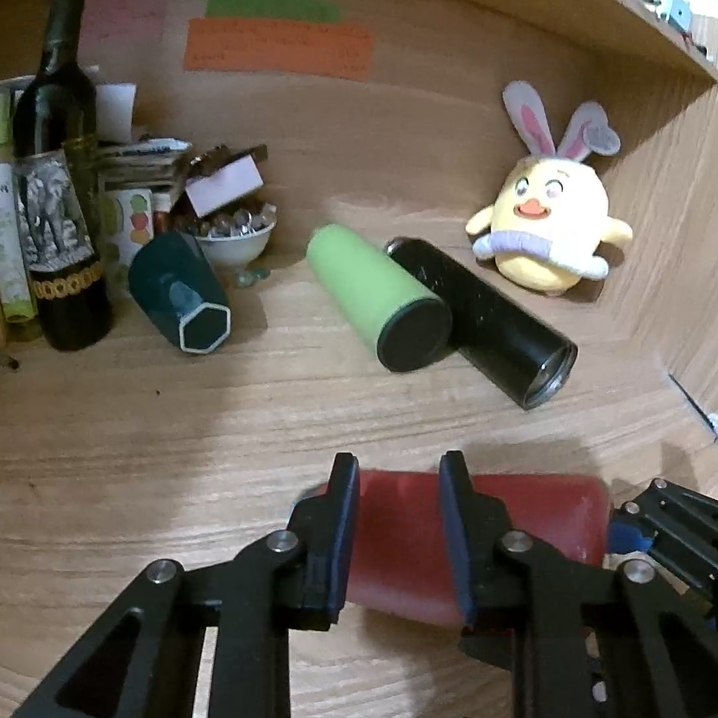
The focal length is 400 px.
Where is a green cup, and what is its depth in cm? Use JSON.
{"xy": [379, 300], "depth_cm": 29.6}
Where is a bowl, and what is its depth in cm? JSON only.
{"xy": [234, 241], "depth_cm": 34.8}
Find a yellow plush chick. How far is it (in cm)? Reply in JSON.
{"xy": [550, 228], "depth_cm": 43.4}
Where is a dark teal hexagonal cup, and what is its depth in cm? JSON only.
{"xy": [181, 300], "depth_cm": 25.7}
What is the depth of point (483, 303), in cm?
32.0
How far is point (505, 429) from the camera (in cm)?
29.4
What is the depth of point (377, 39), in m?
0.352
